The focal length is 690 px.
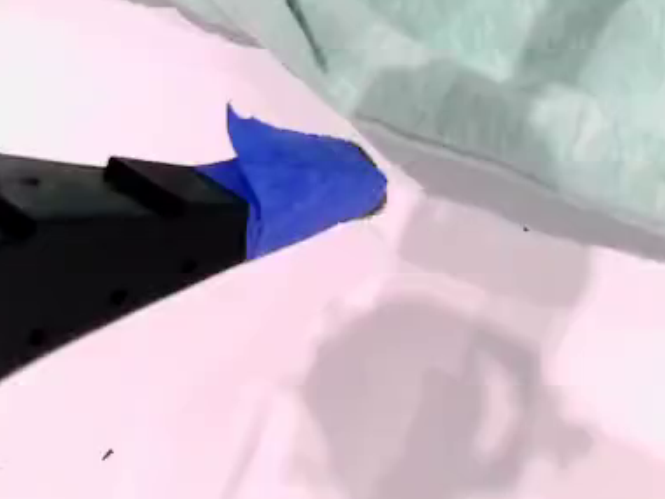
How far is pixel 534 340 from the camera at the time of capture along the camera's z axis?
0.437ft

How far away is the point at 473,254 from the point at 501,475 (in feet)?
0.147

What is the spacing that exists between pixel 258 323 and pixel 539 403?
8.0 cm

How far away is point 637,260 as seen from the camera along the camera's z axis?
122mm

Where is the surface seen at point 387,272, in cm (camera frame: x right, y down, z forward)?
(1.3, 0.5, 15.9)

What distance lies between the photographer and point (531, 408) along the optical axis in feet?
0.433

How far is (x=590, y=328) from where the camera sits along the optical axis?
0.126 metres

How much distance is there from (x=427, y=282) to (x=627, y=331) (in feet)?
0.148

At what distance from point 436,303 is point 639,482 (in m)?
0.054

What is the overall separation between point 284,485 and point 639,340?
0.304ft

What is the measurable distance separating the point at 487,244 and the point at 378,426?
4.8 cm

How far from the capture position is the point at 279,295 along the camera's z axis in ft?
0.592

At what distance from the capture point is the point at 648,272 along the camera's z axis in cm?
12.0

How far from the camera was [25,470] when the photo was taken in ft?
0.788

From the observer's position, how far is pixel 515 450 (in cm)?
13.3

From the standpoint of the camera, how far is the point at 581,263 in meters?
0.129

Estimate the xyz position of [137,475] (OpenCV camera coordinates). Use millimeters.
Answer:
(-55, 65, 206)

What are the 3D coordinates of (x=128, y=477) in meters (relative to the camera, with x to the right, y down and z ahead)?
(-0.058, 0.066, 0.209)
